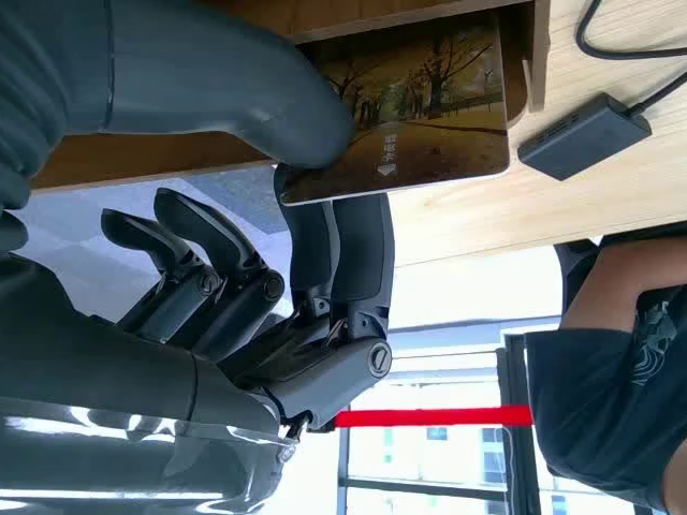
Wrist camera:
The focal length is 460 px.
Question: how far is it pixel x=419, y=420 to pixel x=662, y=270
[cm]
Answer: 73.7 cm.

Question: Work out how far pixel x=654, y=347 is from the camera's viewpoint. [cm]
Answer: 62.6 cm.

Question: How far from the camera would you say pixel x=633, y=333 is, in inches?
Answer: 25.5 in.

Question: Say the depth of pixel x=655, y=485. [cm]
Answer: 59.0 cm.

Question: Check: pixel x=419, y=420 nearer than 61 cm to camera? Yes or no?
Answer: No.

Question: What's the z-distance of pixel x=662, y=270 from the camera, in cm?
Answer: 65.3 cm.

